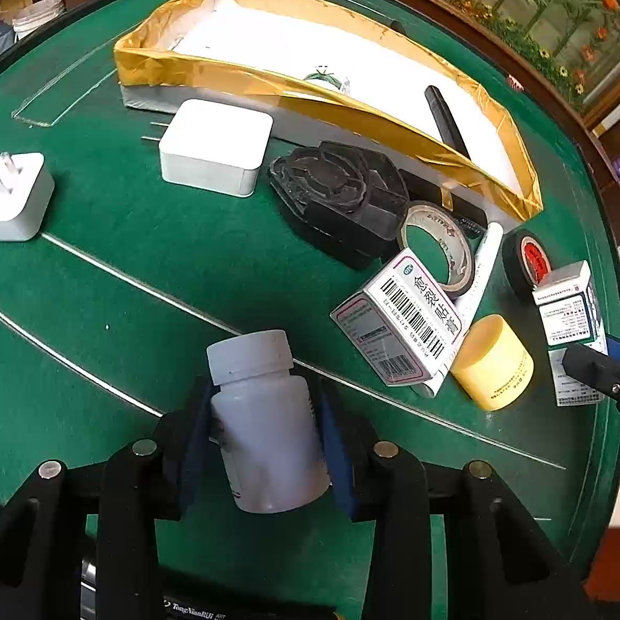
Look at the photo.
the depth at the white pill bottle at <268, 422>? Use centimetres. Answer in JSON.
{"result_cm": 9.6}
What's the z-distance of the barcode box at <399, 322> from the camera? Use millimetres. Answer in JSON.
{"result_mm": 114}
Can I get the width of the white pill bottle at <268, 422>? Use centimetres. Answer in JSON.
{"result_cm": 3.4}
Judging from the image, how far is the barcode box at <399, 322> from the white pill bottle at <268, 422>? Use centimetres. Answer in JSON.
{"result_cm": 6.1}
